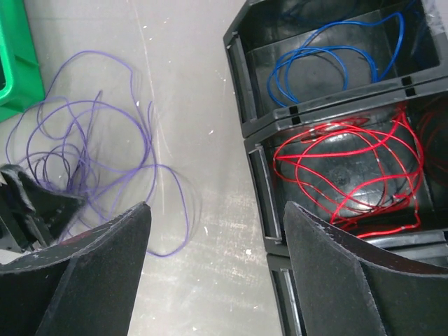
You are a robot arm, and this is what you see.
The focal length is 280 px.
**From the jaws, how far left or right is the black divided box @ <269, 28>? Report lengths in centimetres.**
About 5.4 cm to the right.

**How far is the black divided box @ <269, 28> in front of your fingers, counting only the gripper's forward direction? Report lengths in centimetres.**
I'd say 22.7 cm.

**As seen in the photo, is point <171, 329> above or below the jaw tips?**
In the photo, point <171, 329> is below the jaw tips.

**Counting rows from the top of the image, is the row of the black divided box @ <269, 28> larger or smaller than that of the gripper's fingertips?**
The row number is smaller for the black divided box @ <269, 28>.

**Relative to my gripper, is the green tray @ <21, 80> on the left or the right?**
I'd say left.

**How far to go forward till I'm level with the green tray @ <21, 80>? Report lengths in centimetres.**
25.4 cm along the approach axis.

